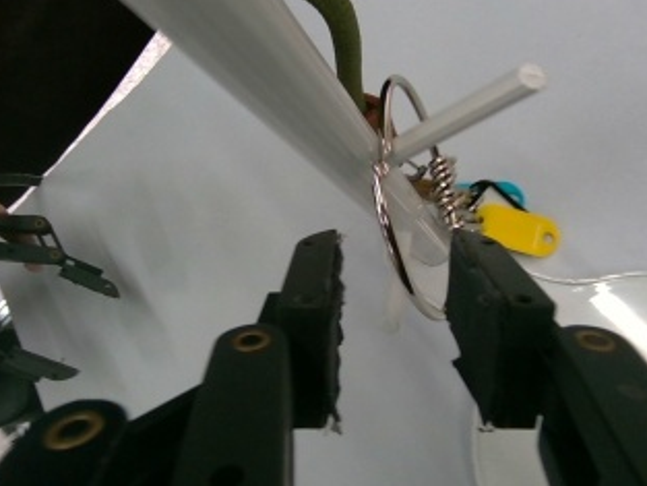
The yellow plastic tag seen at (521,230) sits 23.2 centimeters from the camera.
The thin white round peg seen at (468,100) sits 10.7 centimeters from the camera.
Point (203,141) sits 35.8 centimeters from the camera.
Point (412,433) sits 24.5 centimeters from the camera.
Point (507,321) sits 7.1 centimeters from the camera.
Point (56,218) sits 41.3 centimeters from the camera.
Depth comparison of point (569,253) and point (360,220): the farther is point (360,220).
